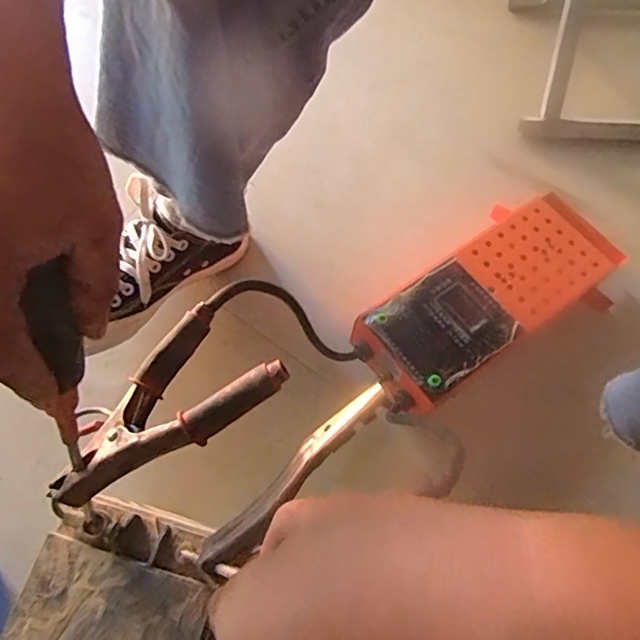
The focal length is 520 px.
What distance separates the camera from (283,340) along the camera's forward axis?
0.559m

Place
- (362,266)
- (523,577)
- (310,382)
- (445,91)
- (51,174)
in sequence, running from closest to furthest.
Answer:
(523,577) → (51,174) → (310,382) → (362,266) → (445,91)

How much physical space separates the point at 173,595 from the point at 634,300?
54.7 cm

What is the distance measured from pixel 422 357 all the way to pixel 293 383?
147mm

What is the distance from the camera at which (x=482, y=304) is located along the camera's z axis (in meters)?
0.499

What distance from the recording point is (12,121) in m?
0.177

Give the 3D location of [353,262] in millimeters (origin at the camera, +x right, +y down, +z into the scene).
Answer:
(39, -67, 611)

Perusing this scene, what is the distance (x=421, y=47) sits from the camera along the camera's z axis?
2.399ft

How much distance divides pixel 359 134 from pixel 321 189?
0.099m

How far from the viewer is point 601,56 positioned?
2.638 ft

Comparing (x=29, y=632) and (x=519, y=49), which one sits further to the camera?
(x=519, y=49)

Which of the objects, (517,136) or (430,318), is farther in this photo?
(517,136)

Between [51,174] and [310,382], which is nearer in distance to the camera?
[51,174]

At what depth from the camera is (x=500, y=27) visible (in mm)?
735

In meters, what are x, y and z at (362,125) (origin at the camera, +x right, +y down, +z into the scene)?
(0.055, -0.252, 0.681)

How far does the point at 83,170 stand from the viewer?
195 millimetres

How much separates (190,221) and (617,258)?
0.438m

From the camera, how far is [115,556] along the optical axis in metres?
0.314

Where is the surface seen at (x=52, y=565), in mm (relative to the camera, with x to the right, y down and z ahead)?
(-158, 145, 310)

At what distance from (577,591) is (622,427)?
0.235m

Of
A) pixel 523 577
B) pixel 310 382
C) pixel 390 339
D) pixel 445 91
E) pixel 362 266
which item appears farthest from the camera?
pixel 445 91

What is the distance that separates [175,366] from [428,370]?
0.231m

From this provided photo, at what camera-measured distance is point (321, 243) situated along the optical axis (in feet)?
2.037
